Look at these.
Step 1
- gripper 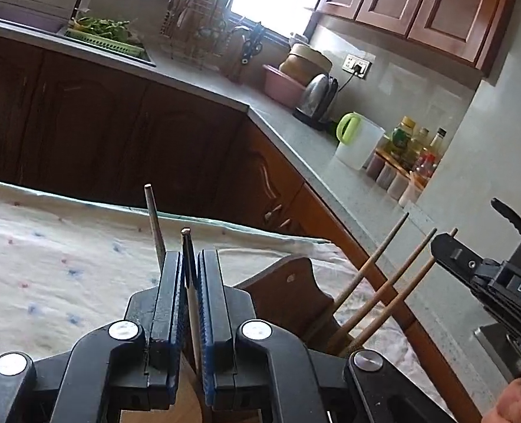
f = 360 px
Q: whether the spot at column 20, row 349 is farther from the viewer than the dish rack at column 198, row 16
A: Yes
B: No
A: B
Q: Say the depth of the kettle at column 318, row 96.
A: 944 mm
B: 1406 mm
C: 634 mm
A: B
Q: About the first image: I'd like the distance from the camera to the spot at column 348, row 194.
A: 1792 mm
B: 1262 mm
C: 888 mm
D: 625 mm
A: C
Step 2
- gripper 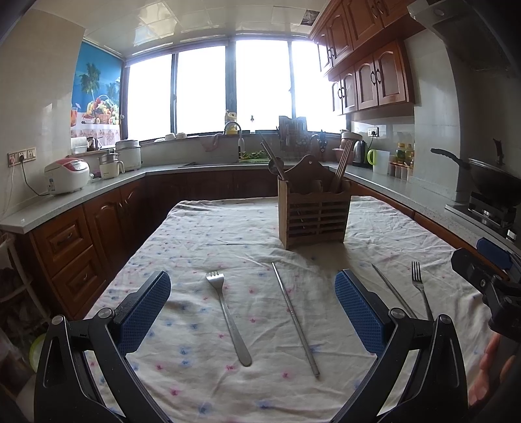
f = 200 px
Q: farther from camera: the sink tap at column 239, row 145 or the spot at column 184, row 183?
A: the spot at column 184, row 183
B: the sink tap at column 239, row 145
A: B
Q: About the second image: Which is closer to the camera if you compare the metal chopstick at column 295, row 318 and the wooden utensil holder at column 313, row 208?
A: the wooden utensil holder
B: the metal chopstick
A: B
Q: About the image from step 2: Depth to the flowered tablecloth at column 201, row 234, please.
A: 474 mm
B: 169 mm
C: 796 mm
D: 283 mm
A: A
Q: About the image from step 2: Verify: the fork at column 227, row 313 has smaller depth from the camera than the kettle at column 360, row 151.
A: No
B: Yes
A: B
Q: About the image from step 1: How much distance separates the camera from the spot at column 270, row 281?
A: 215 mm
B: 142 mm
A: A
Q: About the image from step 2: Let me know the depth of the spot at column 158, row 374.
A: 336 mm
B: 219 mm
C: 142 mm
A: C
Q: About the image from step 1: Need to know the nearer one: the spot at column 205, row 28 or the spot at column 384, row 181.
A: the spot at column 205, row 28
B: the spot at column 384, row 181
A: B
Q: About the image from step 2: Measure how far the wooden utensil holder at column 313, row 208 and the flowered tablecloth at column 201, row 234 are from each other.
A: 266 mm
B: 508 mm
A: A
